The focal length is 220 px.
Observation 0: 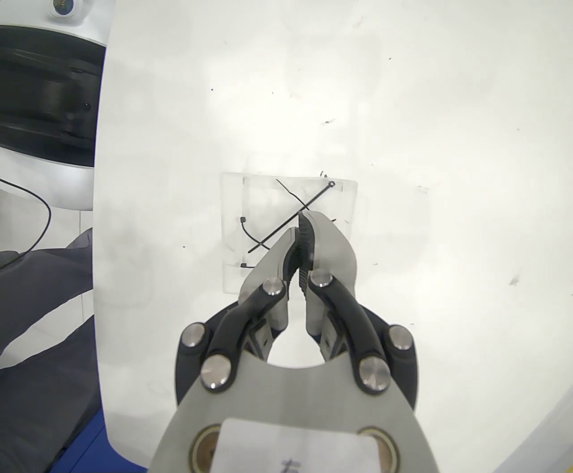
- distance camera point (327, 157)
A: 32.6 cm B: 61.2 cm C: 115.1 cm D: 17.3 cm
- D
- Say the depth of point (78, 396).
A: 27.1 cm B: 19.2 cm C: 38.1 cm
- C
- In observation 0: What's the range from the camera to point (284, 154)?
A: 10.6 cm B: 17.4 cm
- B
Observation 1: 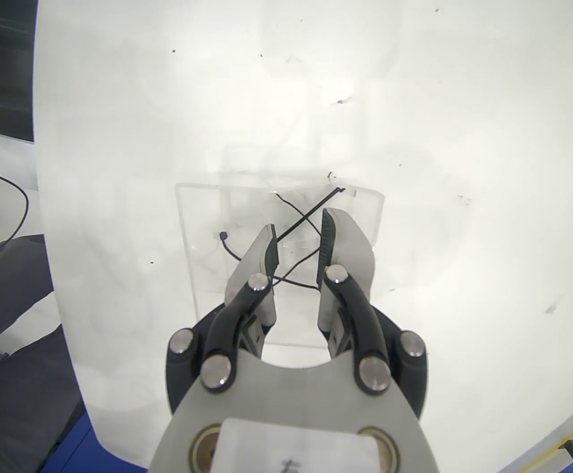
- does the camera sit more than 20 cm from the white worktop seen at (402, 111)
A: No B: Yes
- A
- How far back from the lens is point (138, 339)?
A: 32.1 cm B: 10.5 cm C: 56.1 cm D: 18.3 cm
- D
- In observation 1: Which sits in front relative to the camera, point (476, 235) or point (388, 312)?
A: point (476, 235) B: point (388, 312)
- A
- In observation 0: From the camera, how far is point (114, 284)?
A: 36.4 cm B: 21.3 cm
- B
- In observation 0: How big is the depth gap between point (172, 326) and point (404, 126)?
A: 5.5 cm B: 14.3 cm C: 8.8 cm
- A
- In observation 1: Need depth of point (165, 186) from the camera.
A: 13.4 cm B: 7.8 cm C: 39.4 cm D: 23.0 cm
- A
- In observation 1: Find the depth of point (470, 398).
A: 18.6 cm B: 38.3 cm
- A
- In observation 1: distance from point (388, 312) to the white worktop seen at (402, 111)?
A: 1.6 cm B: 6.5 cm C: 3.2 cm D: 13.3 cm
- D
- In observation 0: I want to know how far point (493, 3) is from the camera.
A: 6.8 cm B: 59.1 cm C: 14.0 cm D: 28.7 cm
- C
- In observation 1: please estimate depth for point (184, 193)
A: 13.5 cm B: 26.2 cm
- A
